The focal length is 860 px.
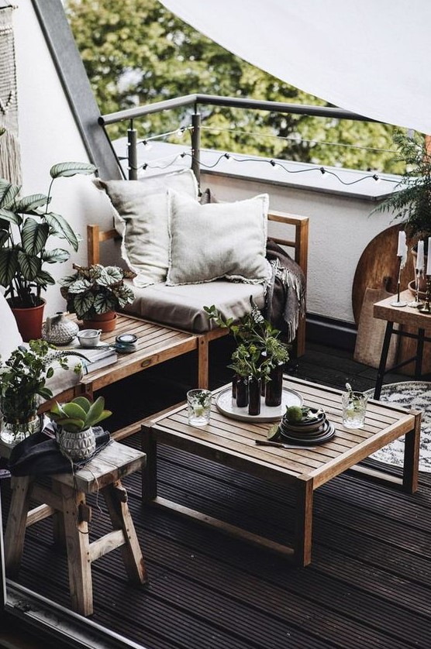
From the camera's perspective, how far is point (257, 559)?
2645 mm

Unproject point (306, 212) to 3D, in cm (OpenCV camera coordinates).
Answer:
(47, -58, 446)

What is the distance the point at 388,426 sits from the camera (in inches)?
112

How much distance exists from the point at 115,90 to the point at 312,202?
696 centimetres

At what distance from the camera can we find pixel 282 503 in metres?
2.99

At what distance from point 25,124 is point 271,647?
8.43 feet

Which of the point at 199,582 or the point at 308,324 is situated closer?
the point at 199,582

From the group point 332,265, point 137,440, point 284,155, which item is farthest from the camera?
point 284,155

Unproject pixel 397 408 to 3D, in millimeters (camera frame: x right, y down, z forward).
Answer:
(632, 293, 2982)

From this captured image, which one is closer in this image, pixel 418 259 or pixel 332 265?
pixel 418 259

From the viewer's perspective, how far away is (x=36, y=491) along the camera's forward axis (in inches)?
94.3

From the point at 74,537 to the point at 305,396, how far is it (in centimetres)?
111

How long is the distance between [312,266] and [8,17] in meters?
1.91

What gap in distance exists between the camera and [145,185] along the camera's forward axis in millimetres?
4156

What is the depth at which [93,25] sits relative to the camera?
1054 centimetres

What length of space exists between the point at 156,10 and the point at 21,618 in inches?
385

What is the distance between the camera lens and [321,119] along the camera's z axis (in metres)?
9.95

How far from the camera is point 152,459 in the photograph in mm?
2861

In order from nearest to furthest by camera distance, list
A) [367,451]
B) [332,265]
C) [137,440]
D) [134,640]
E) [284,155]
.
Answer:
[134,640]
[367,451]
[137,440]
[332,265]
[284,155]

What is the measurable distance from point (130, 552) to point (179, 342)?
1.25m

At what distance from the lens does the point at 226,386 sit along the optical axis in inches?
124

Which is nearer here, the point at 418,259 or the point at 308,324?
the point at 418,259

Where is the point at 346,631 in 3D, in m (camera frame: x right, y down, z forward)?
(0.35, 0.83, 2.30)
